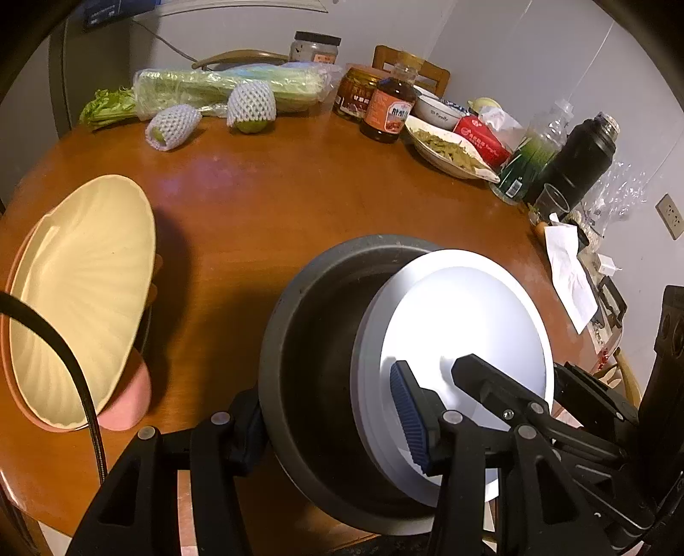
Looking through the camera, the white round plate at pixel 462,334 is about 133 mm away.
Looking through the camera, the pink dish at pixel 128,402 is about 90 mm away.
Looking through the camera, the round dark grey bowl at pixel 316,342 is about 115 mm away.
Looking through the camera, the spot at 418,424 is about 77 mm away.
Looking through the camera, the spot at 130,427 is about 87 mm away.
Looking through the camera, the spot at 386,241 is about 125 mm away.
